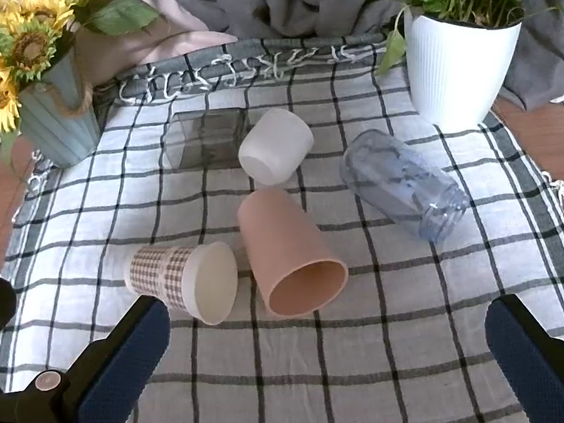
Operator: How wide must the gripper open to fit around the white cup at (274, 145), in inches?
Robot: 2.5 in
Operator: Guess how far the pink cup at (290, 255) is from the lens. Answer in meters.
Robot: It's roughly 0.297 m from the lens.
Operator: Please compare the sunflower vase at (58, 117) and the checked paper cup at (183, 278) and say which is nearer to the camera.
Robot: Closer: the checked paper cup
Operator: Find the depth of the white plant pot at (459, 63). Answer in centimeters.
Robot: 38.9 cm.
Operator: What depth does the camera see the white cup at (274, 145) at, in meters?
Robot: Estimated at 0.401 m.
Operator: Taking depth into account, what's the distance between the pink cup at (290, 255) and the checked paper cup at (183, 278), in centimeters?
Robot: Around 9.1 cm.
